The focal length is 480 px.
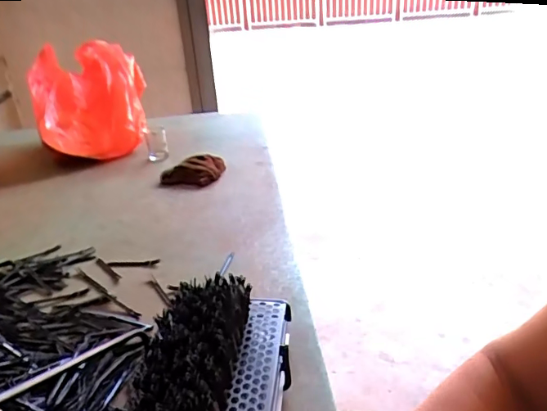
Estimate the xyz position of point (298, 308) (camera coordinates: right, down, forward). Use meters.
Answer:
(0.035, 0.144, 0.672)

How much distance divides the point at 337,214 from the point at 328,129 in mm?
492

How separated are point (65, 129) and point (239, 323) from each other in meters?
0.824

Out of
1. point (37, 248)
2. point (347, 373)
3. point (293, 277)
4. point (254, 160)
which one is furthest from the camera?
point (347, 373)

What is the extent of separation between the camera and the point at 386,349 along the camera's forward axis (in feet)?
4.393

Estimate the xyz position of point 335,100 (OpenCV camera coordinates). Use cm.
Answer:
(11.6, -19.6, 89.2)

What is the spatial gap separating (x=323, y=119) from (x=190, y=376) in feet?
2.268

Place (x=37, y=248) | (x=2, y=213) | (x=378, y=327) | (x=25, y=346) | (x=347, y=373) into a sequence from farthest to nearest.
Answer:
(x=378, y=327) → (x=347, y=373) → (x=2, y=213) → (x=37, y=248) → (x=25, y=346)

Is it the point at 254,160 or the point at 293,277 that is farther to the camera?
the point at 254,160

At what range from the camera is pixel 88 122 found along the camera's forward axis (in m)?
1.154

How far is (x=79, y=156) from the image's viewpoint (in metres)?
1.109

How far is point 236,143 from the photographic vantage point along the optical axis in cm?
120.7

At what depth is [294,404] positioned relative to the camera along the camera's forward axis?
0.534 m

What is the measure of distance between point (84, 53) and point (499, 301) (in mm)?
1466

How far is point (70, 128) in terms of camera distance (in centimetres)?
113.8

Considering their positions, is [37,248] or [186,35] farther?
[186,35]

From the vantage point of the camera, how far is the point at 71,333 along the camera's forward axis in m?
0.646

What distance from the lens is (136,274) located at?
770 mm

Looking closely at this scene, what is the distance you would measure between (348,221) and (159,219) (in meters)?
0.722

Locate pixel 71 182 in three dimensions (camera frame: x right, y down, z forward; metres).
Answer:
(-0.439, -0.051, 1.051)

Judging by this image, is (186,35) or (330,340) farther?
(186,35)

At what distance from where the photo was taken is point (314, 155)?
1.218 m

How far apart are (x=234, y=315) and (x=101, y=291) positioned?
31.4cm
